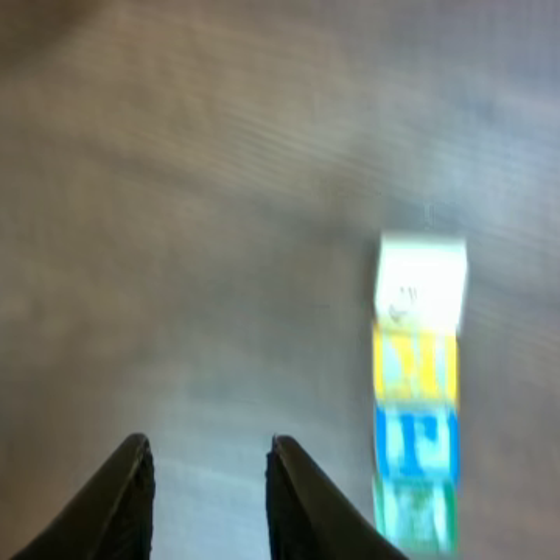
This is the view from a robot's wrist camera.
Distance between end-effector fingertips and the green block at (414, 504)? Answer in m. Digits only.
0.153
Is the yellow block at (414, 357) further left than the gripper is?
No
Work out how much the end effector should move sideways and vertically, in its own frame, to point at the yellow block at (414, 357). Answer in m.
right by 0.081 and down by 0.039
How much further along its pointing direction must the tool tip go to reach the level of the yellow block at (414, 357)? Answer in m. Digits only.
0.095
